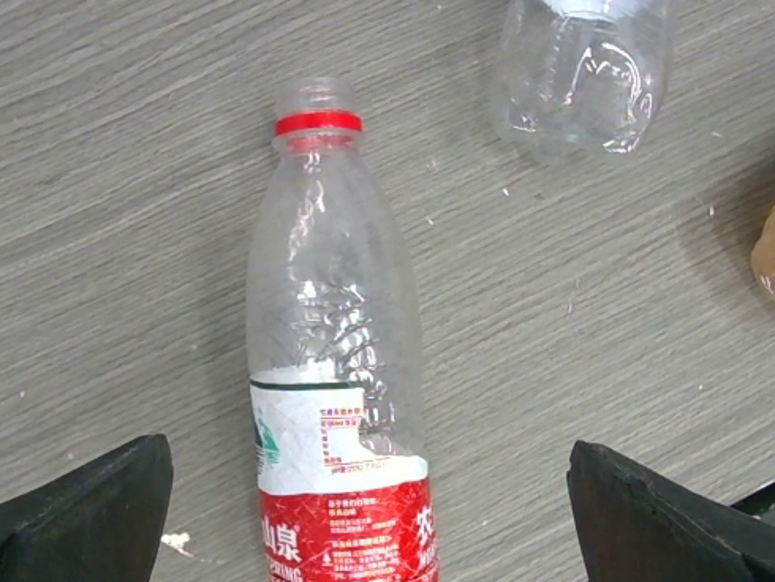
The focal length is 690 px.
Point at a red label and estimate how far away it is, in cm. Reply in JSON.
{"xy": [348, 543], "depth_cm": 22.4}
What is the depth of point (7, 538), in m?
0.09
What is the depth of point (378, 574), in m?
0.23
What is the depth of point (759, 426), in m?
0.31
